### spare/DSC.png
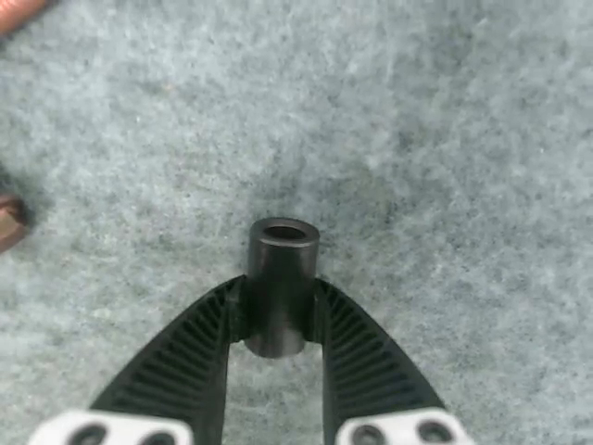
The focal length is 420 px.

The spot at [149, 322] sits 13 cm from the camera.
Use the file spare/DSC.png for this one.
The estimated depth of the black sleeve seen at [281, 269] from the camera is 11 cm.
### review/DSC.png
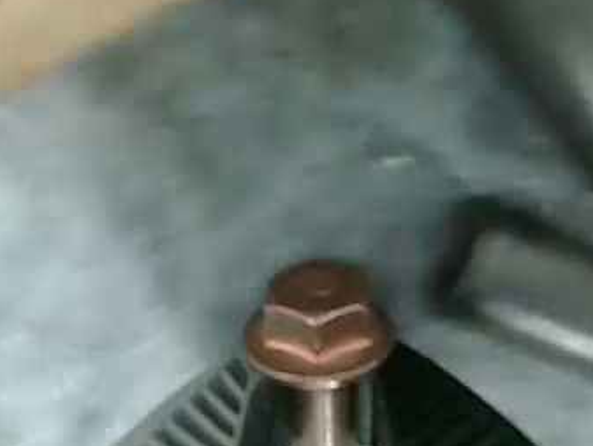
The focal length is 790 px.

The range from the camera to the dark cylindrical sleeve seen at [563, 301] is 11 cm.
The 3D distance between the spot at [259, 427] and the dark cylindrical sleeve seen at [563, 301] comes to 5 cm.
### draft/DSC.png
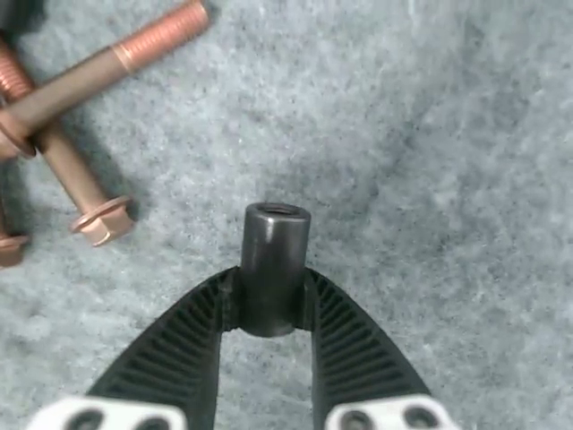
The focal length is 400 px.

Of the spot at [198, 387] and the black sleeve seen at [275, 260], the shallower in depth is the spot at [198, 387].
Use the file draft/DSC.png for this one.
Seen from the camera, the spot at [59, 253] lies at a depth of 14 cm.
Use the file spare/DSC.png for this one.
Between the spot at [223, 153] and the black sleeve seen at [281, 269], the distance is 4 cm.
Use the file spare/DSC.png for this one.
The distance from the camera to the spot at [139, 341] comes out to 13 cm.
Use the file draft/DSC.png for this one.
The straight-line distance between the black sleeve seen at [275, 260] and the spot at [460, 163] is 7 cm.
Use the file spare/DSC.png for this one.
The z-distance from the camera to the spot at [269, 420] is 14 cm.
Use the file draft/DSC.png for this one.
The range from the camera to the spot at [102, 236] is 12 cm.
